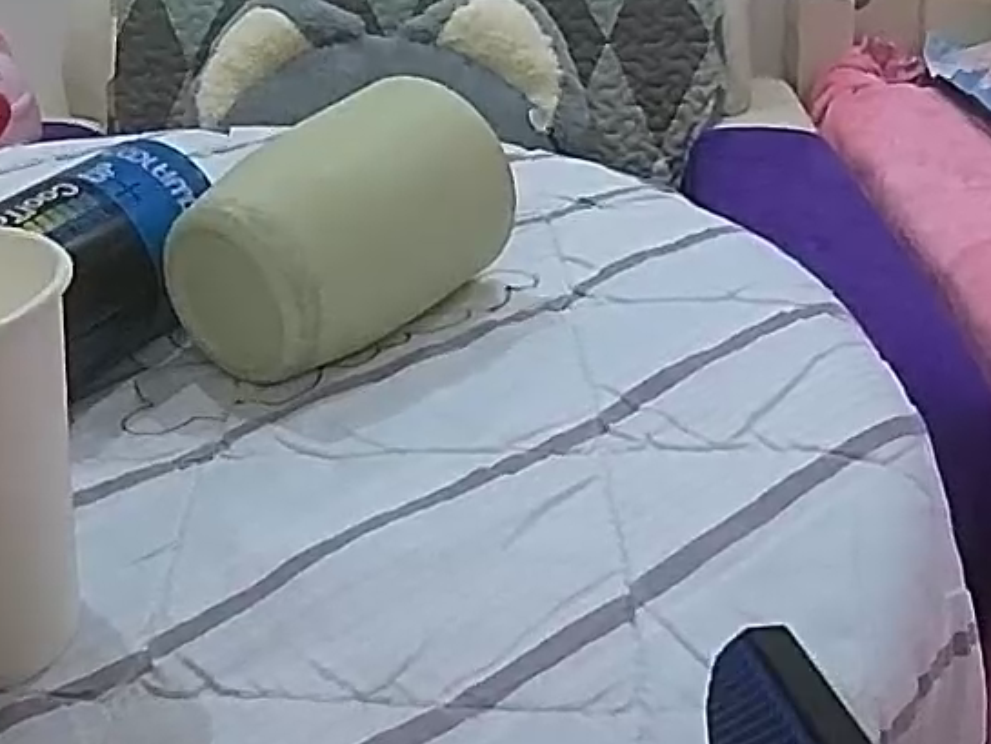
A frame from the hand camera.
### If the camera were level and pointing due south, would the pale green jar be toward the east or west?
east

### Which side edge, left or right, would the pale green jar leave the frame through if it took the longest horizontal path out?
right

